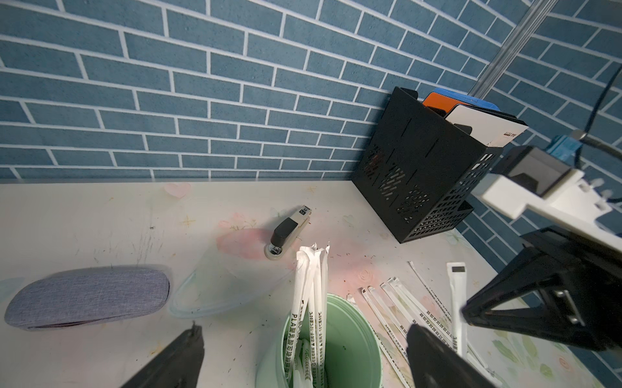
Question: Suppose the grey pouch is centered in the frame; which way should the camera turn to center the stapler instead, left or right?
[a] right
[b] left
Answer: [a]

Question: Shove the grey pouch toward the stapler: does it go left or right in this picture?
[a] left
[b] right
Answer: [b]

